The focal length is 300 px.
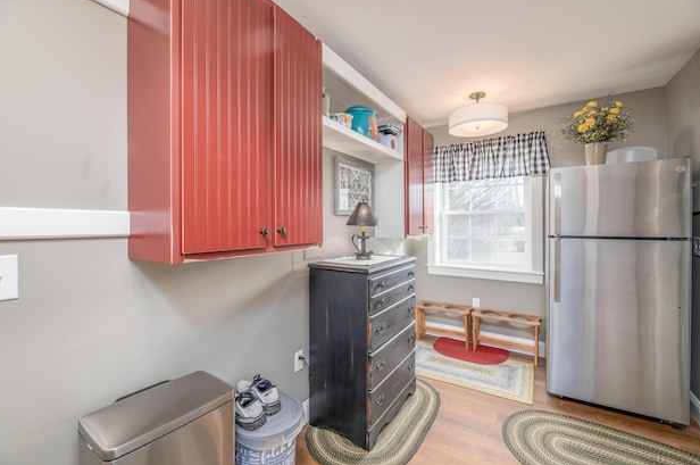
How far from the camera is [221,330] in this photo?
1529 millimetres

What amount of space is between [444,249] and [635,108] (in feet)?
7.13

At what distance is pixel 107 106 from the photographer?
111 cm

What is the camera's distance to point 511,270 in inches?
127

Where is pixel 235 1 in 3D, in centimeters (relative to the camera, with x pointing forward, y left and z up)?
(116, 44, 89)

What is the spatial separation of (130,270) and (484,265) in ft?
10.8

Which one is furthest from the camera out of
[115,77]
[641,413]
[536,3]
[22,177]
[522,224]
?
[522,224]

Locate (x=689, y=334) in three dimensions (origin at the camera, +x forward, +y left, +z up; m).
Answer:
(1.95, -2.21, -0.67)

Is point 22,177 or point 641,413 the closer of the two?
point 22,177

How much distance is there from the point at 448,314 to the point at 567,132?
86.8 inches

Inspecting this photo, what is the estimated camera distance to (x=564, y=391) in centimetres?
231

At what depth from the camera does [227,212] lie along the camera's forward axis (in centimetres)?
114

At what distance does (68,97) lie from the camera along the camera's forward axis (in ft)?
3.35

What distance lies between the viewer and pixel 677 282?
1.97 meters

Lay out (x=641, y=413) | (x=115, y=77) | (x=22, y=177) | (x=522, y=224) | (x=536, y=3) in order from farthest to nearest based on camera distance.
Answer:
(x=522, y=224), (x=641, y=413), (x=536, y=3), (x=115, y=77), (x=22, y=177)

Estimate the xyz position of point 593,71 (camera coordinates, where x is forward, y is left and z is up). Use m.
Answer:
(2.30, -1.88, 1.24)

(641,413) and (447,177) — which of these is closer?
(641,413)

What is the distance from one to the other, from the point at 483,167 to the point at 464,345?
196 cm

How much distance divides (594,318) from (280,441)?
7.45 ft

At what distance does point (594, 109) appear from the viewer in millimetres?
2574

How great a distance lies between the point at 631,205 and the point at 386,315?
1850 mm

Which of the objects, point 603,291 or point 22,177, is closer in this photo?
point 22,177

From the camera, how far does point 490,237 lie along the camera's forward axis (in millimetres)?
3415
